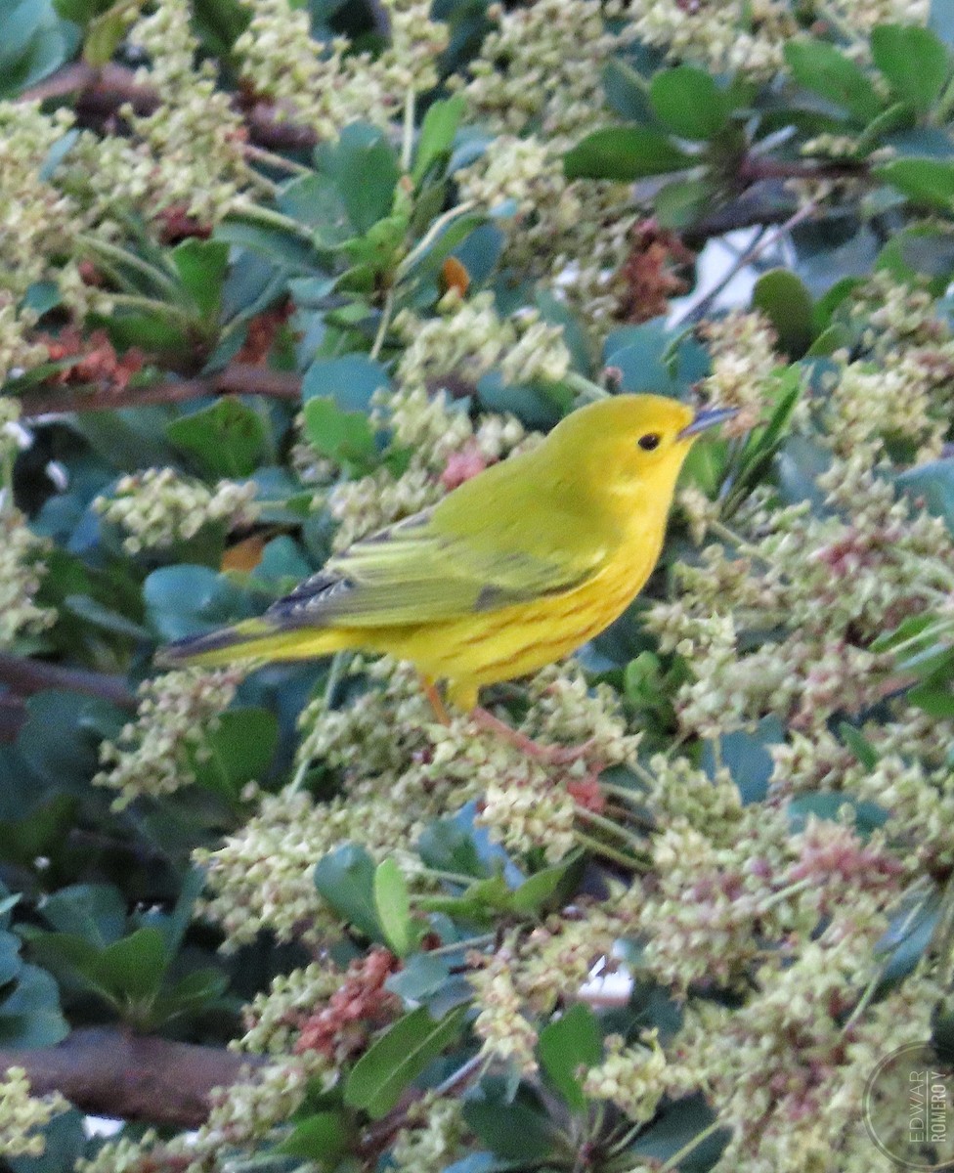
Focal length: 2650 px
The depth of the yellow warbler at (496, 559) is 53.3cm.
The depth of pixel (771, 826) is 39.6cm.
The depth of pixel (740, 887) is 39.1cm.
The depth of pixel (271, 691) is 51.3cm.
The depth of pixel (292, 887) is 43.0cm.
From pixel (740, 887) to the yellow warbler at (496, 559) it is 15.4cm.
